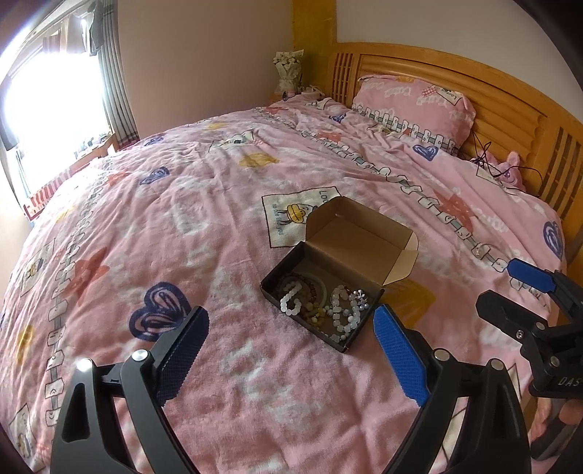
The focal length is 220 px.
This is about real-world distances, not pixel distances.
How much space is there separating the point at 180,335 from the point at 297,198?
1.497 ft

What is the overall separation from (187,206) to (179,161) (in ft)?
1.113

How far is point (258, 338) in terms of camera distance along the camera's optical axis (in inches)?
11.81

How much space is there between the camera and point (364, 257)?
33.6 centimetres

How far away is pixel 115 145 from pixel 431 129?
2584mm

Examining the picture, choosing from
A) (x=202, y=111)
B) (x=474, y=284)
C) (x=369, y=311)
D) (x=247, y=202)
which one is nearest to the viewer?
(x=369, y=311)

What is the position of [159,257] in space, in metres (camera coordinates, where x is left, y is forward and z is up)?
(0.259, 0.388, -0.012)

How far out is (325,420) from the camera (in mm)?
210

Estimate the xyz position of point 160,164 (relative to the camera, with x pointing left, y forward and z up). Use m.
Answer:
(0.499, 0.715, 0.335)

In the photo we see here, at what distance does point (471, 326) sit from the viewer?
0.266 m

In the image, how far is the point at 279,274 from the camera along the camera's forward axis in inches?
13.32

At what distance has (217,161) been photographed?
2.195ft

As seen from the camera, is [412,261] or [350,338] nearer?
[350,338]

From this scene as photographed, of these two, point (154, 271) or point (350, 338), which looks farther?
point (154, 271)

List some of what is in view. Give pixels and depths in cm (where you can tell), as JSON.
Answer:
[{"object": "wooden headboard", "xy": [510, 109]}, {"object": "pink pillow", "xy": [412, 106], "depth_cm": 76.6}, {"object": "black cable", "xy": [484, 161]}, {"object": "pink bedspread", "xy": [182, 237], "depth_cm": 43.2}, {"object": "small black cardboard box", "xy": [341, 317], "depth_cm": 31.0}, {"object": "flower bouquet", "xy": [287, 71], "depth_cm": 139.2}]

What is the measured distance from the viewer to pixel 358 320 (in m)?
0.296

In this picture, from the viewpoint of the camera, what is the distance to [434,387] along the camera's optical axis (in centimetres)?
5.6

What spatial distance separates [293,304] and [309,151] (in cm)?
56.0
